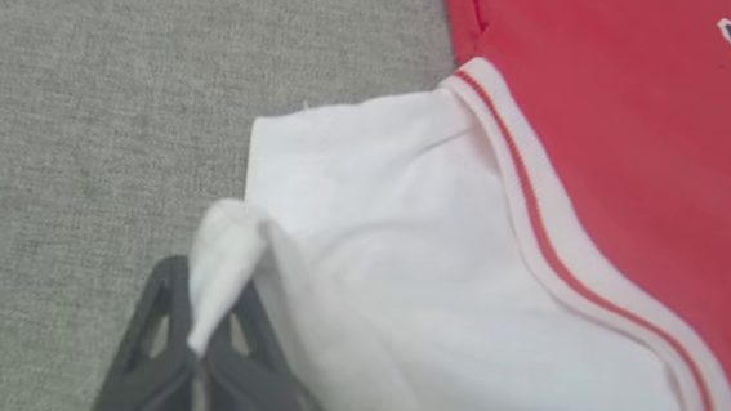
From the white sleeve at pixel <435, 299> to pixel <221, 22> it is 98 mm.
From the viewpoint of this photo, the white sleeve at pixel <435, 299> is 146 mm away.
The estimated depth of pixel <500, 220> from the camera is 167 mm.
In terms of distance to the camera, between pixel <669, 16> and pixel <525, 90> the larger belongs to pixel <669, 16>.
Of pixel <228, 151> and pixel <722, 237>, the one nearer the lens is pixel <228, 151>.
